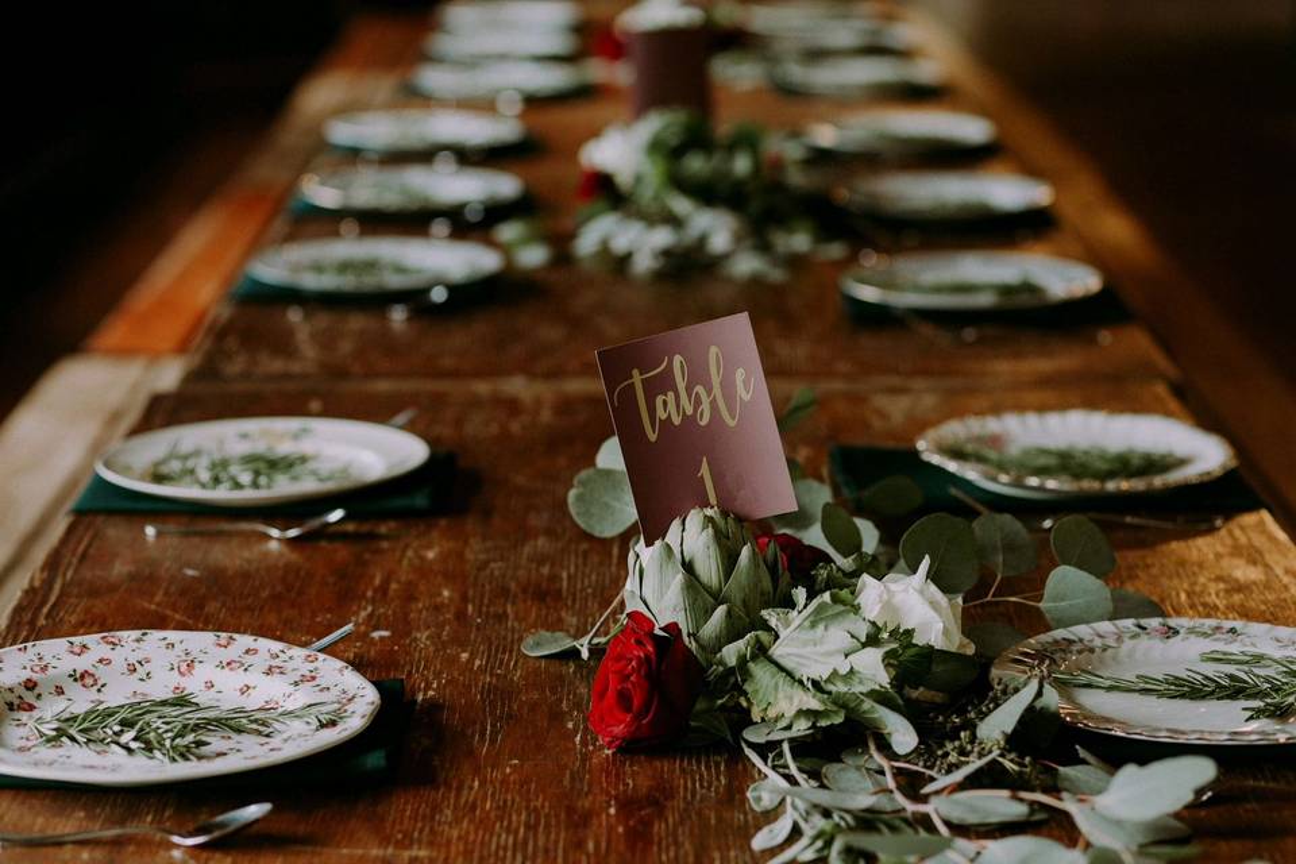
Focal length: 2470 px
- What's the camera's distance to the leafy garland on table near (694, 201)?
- 2.72 meters
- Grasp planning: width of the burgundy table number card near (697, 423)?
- 0.10 meters
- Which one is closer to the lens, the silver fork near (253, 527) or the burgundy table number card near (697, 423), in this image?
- the burgundy table number card
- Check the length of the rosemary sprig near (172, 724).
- 0.19 meters
